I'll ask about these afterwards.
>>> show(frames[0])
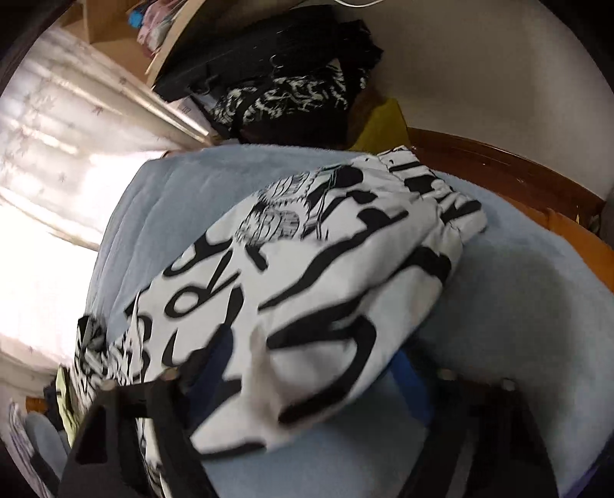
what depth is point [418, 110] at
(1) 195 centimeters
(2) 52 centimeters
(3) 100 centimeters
2
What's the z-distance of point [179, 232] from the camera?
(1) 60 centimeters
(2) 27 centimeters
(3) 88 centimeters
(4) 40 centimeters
2
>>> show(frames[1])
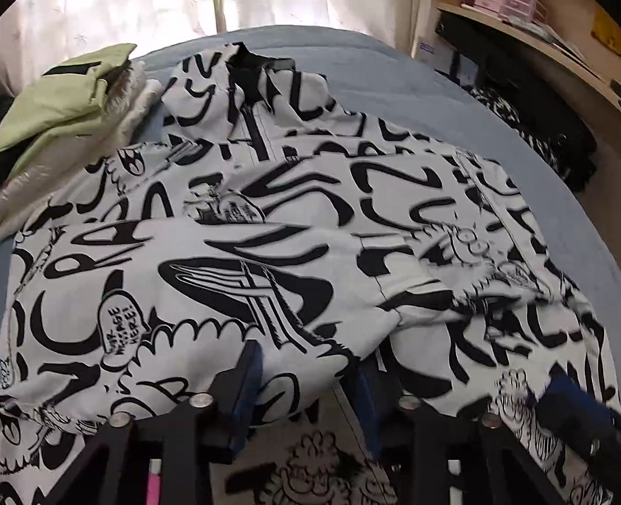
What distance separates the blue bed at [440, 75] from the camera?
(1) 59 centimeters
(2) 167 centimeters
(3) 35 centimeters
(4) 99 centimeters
1
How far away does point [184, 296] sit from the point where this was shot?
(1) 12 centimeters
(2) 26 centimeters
1
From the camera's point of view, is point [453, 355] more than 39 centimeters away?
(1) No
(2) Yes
1
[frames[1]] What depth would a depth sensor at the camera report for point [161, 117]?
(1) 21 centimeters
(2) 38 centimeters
2
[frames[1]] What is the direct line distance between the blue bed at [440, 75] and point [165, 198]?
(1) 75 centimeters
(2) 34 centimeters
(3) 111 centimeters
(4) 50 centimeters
1
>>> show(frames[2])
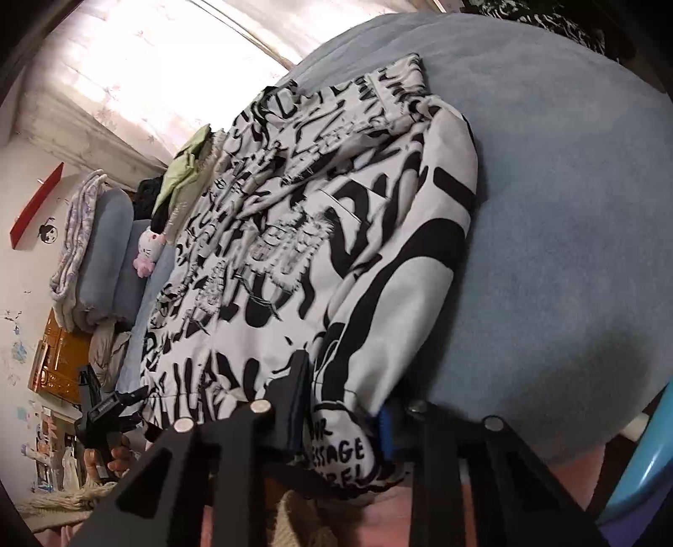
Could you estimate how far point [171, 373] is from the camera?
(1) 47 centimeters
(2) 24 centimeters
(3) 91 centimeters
2
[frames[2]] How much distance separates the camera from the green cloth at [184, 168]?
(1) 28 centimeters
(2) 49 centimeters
2
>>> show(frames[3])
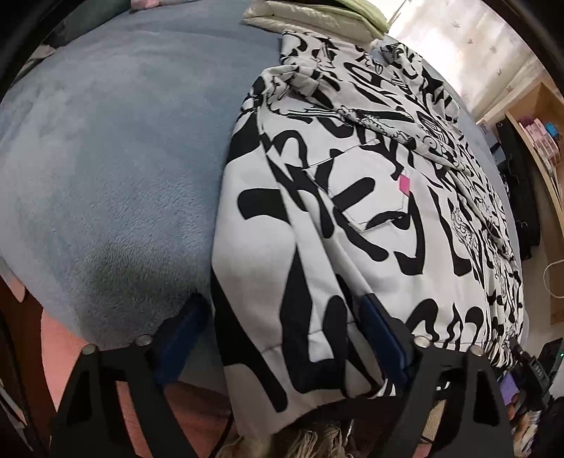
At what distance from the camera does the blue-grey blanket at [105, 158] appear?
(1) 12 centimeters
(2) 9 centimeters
1
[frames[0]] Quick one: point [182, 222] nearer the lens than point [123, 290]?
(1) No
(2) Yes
2
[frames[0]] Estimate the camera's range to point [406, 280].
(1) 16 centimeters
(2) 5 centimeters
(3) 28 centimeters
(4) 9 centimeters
4
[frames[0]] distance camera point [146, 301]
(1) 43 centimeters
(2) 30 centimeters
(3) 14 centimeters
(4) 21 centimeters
4
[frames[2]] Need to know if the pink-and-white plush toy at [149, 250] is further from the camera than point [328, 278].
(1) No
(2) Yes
2
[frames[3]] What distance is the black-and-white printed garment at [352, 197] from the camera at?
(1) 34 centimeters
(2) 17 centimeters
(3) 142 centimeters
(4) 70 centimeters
2
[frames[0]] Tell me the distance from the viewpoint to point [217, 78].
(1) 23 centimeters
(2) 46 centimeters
2
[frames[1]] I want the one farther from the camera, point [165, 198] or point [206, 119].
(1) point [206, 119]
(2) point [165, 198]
1
